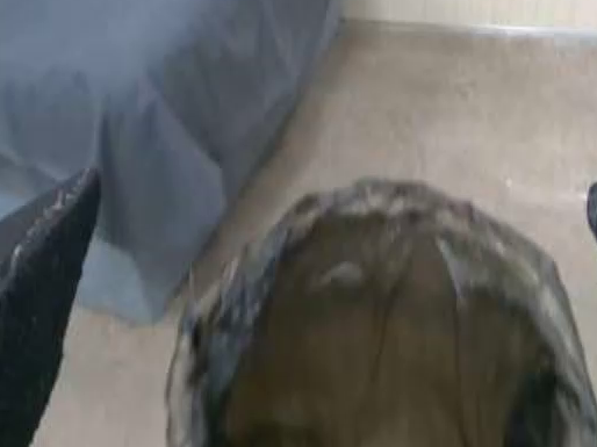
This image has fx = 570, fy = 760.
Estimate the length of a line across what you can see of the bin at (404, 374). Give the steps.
True span ≈ 24.1 cm
Edges: (166, 385), (586, 367)
Span in pixels = √((586 - 166)² + (385 - 367)²) = 420 px
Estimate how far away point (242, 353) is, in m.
0.396
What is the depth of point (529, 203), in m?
0.814
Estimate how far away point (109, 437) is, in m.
0.661
